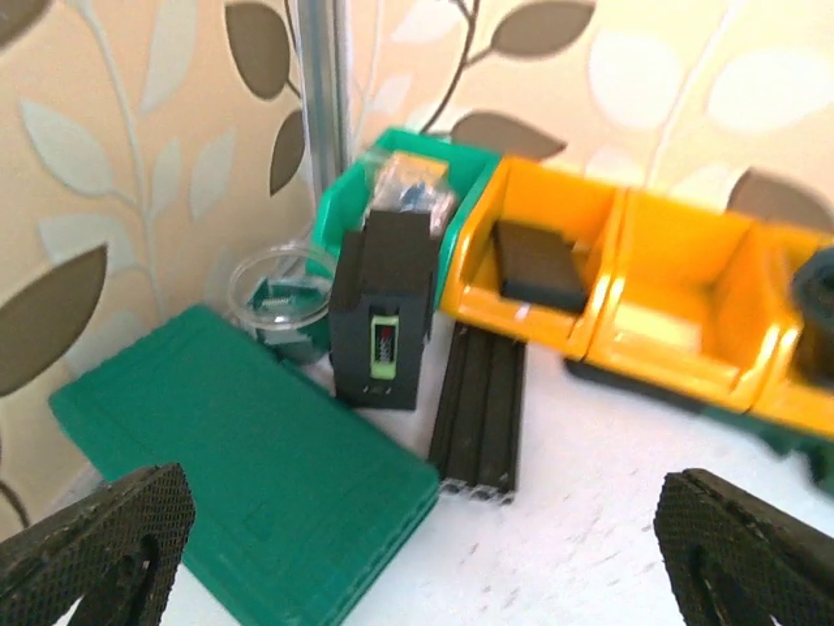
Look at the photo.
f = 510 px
1. Tell me the gap between the fingertips and the teal bin at pixel 345,201.
about 0.382 m
